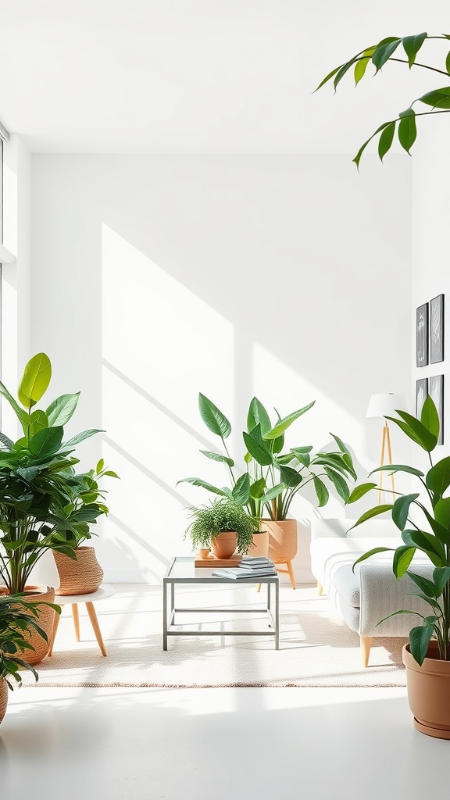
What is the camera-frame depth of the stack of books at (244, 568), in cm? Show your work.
Edge pixels: (211, 573), (275, 567)
Physical size across the line of sight ≈ 33.5 cm
Size in pixels = √((275 − 211)² + (573 − 567)²) = 64 px
Focal length ≈ 730 px
Distance = focal length × physical size / size in pixels = 730 × 33.5 / 64 = 382.1 cm
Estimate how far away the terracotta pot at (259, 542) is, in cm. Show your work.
Edge pixels: (260, 529), (260, 557)
Physical size across the line of sight ≈ 18.5 cm
Size in pixels = 557 − 529 = 28 px
Distance = focal length × physical size / size in pixels = 730 × 18.5 / 28 = 482.3 cm
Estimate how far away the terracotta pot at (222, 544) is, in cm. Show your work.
Edge pixels: (224, 532), (224, 560)
Physical size across the line of sight ≈ 15.5 cm
Size in pixels = 560 − 532 = 28 px
Distance = focal length × physical size / size in pixels = 730 × 15.5 / 28 = 404.1 cm
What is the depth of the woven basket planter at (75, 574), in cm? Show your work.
Edge pixels: (57, 570), (102, 570)
Physical size across the line of sight ≈ 22.8 cm
Size in pixels = 102 − 57 = 45 px
Distance = focal length × physical size / size in pixels = 730 × 22.8 / 45 = 369.9 cm
